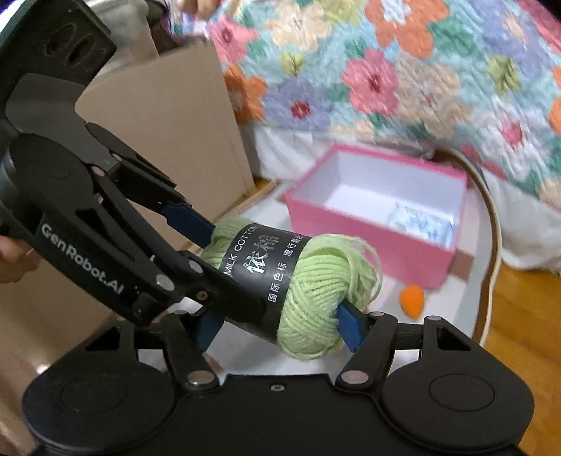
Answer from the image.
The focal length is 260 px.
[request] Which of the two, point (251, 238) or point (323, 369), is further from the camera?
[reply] point (323, 369)
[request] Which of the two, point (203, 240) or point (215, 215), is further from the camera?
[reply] point (215, 215)
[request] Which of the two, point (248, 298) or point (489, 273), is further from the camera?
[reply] point (489, 273)
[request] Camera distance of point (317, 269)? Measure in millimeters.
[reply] 124
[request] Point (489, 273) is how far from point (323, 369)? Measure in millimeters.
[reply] 338
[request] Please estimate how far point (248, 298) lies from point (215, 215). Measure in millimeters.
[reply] 494
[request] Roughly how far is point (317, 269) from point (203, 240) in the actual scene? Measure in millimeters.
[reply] 89
